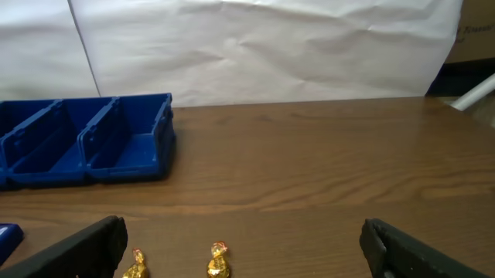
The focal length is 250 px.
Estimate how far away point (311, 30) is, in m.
0.54
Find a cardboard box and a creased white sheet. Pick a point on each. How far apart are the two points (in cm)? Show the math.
Cardboard box: pixel (476, 31), depth ≈ 59.8 cm
Creased white sheet: pixel (263, 46), depth ≈ 55.0 cm
Difference across the image ≈ 51.1 cm
Depth difference = 59.8 − 55.0 = 4.8 cm
Total distance = √(difference across the image² + depth difference²) = √(51.1² + 4.8²) = 51.3 cm
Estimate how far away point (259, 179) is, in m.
0.38
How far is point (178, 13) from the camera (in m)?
0.50
